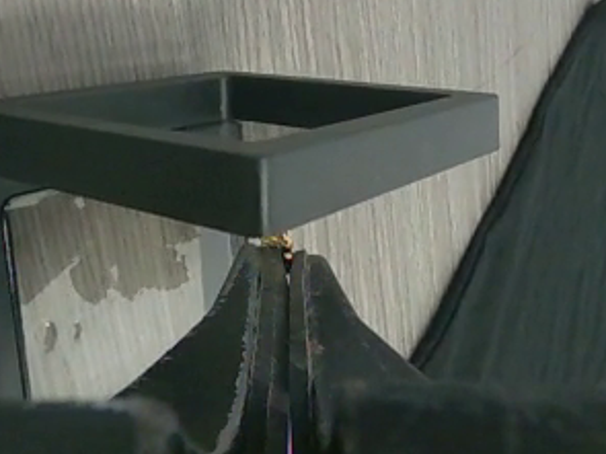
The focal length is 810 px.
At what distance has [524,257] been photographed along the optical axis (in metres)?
0.344

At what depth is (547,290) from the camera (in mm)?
375

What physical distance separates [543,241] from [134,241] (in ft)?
0.786

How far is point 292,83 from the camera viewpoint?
0.157 m

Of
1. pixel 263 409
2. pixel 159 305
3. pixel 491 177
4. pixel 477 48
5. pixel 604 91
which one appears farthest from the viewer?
pixel 604 91

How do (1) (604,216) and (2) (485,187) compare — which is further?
(1) (604,216)

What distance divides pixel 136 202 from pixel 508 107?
250mm

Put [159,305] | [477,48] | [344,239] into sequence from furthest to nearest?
[477,48] > [344,239] > [159,305]

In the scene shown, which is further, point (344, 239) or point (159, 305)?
point (344, 239)

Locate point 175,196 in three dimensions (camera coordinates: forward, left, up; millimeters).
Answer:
(100, 16, 4)

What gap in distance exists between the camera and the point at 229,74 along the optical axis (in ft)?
0.552

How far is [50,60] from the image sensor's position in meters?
0.151

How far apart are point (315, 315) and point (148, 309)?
0.238 ft

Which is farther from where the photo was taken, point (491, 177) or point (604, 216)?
point (604, 216)

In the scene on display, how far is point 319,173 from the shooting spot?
0.100 metres

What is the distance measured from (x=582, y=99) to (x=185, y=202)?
13.03 inches

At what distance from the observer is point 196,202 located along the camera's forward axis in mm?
98

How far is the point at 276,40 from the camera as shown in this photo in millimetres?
204

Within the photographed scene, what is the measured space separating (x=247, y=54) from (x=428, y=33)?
3.69 inches

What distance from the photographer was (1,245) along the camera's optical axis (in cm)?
14.1

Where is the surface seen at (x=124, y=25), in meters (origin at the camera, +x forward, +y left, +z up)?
(0.164, 0.037, 0.042)

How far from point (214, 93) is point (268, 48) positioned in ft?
0.138

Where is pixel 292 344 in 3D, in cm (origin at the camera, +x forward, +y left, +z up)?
(10.6, 0.1, -1.5)
